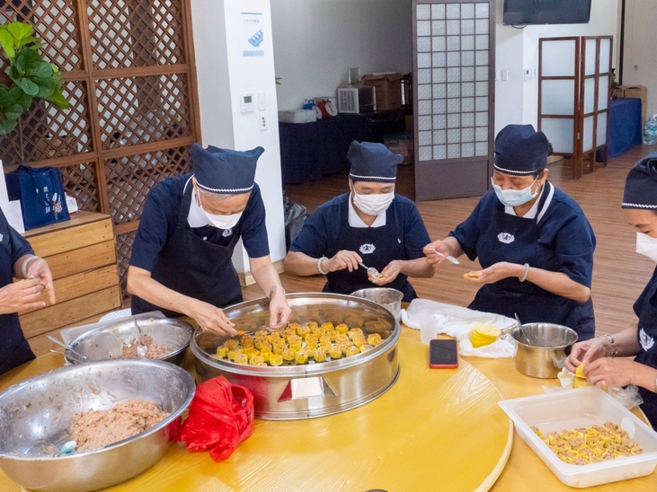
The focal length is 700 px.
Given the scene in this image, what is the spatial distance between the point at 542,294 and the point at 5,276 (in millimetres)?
1889

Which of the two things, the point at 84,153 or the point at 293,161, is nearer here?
the point at 84,153

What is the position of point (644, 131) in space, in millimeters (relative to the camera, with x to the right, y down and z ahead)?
(5048, -1828, 11276)

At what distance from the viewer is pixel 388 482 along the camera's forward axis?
5.07 feet

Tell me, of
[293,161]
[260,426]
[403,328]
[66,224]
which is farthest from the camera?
[293,161]

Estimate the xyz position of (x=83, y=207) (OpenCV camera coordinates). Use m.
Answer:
(-1.62, -0.25, 4.63)

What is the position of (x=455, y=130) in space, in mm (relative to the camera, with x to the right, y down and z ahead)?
(1422, -1296, 7913)

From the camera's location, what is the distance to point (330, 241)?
305cm

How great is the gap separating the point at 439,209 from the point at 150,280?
5503 millimetres

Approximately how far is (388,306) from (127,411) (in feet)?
3.35

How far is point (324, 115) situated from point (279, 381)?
7.92m

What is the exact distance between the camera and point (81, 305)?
410 centimetres

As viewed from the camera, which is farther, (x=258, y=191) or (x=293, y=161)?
(x=293, y=161)

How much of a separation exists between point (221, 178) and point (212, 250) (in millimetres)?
483

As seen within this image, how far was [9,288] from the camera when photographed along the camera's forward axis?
190 centimetres

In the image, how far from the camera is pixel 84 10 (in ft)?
14.4

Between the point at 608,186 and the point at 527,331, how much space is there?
6713mm

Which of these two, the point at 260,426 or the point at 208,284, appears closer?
the point at 260,426

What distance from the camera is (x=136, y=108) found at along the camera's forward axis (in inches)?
191

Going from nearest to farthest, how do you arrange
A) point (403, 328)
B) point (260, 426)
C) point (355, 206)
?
point (260, 426) → point (403, 328) → point (355, 206)

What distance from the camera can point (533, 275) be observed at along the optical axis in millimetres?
2523

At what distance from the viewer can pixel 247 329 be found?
227 centimetres

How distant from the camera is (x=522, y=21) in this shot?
7896mm
